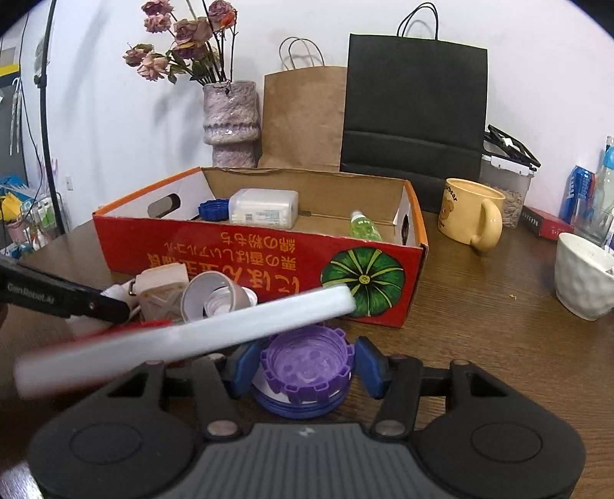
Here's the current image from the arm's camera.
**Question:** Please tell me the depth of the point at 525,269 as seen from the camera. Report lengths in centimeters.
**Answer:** I'd say 30.1 centimeters.

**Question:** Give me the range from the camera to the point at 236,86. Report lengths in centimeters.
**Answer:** Depth: 50.3 centimeters.

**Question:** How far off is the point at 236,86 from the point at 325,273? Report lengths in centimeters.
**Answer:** 53.2 centimeters

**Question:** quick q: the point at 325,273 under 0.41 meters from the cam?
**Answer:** Yep.

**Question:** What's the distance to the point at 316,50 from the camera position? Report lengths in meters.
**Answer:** About 0.490 meters from the camera.

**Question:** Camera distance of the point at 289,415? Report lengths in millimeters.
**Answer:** Estimated at 129 millimeters.

